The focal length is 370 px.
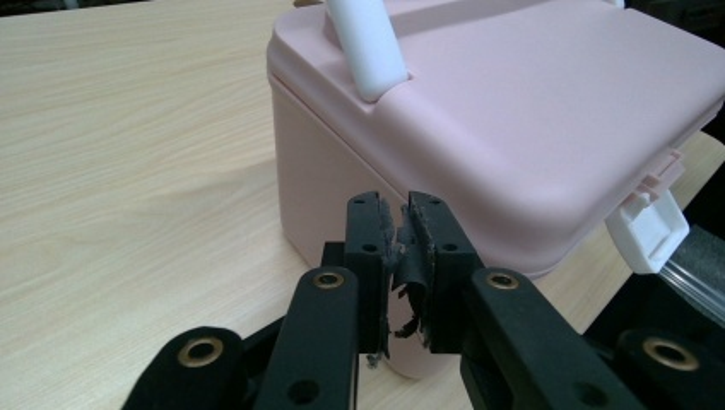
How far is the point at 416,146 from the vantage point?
132 mm

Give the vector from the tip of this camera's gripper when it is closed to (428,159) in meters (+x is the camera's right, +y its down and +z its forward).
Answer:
(0.013, -0.018, 0.018)

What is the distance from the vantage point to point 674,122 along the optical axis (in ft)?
0.482

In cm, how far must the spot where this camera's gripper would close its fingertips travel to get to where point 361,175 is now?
5.0

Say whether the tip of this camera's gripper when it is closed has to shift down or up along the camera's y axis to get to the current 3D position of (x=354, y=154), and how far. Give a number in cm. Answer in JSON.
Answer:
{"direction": "up", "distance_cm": 2.3}

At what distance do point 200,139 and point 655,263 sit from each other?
0.323m

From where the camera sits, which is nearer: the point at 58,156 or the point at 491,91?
the point at 491,91

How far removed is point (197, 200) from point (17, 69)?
0.826 feet

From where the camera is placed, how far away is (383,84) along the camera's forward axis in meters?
0.140

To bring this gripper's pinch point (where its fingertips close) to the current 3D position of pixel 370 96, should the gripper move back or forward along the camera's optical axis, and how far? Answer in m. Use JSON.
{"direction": "forward", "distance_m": 0.031}

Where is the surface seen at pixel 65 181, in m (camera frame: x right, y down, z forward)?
(-0.219, -0.017, 0.271)

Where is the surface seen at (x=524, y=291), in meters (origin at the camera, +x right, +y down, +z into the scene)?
(0.030, 0.016, 0.068)

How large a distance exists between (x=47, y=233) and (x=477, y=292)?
287 mm

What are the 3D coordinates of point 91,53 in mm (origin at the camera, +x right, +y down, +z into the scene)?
(-283, -158, 385)

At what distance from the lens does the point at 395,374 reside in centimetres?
21.3

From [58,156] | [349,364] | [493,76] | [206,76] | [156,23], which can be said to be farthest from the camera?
[156,23]

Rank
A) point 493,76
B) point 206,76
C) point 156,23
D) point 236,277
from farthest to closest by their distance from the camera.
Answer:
point 156,23 → point 206,76 → point 236,277 → point 493,76

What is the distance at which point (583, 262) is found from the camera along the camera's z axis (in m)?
0.287

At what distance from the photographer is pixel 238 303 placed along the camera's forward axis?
0.749 ft

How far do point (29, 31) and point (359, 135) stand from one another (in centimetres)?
46.3

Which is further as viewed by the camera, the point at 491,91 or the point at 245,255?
the point at 245,255

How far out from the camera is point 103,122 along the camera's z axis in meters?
0.318

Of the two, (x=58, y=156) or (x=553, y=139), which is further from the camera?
(x=58, y=156)

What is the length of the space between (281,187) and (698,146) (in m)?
0.485

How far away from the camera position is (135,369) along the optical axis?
7.72 inches

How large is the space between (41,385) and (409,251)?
214mm

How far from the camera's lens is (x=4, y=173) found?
26.8 cm
